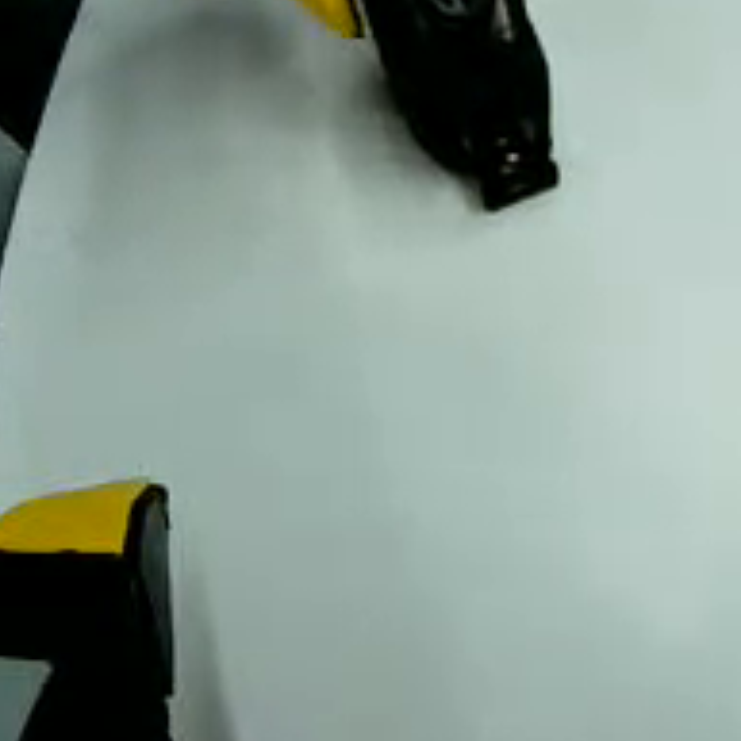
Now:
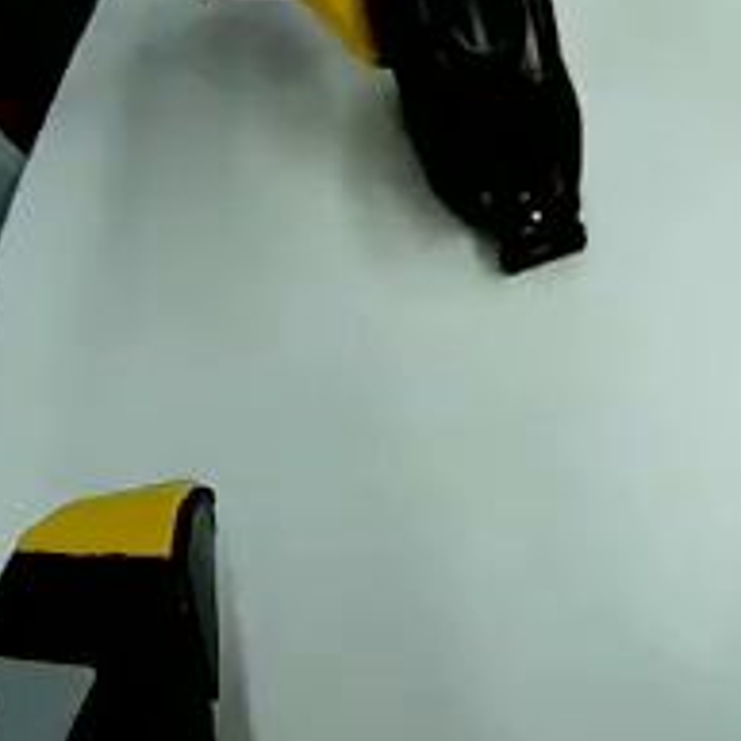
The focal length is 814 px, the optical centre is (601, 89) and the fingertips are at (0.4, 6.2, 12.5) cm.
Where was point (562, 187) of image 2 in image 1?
[533, 133]
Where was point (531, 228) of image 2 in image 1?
[509, 168]
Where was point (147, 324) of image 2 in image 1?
[146, 315]
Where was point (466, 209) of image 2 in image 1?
[447, 155]
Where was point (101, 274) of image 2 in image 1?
[99, 268]
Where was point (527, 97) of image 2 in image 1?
[499, 55]
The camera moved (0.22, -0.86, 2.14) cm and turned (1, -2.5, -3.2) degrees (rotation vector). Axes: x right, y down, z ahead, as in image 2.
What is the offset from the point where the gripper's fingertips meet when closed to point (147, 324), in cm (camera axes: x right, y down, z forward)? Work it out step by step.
Same point in image 1: (146, 315)
Lens distortion: too large to triangulate
Estimated depth ~ 21.0 cm
Right of the camera ~ -13.6 cm
Down from the camera ~ 7.1 cm
From the fingertips = (right, down, depth) - fingertips = (-13.6, 7.1, 21.0) - (0.4, 6.2, 12.5) = (-14.0, 0.9, 8.5) cm
Would closing now pinch that exact spot? no
